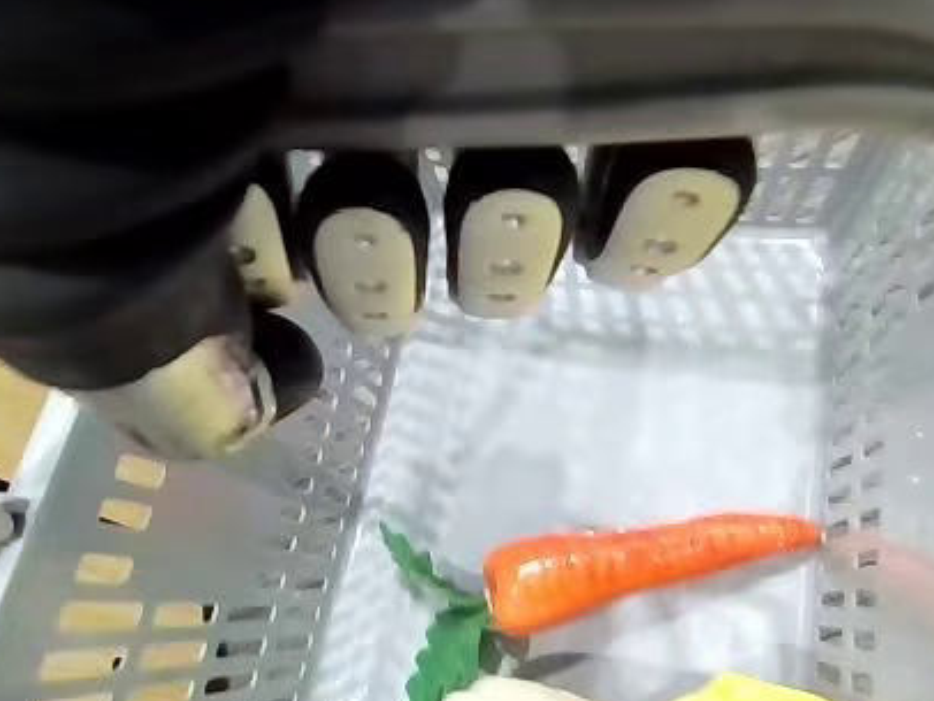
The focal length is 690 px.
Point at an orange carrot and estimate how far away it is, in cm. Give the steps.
Position in the image: (546, 578)
Edges: (488, 598), (764, 515)
Apparent size = √((764 - 488)² + (598 - 515)²) = 288 px
True size ≈ 11.1 cm
Distance = focal length · true size / apparent size = 690 · 11.1 / 288 = 26.6 cm
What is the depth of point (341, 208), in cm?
8.7
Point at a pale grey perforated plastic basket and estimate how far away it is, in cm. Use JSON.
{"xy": [173, 669], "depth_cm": 24.2}
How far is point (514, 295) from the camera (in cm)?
10.4
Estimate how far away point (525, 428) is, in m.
0.331
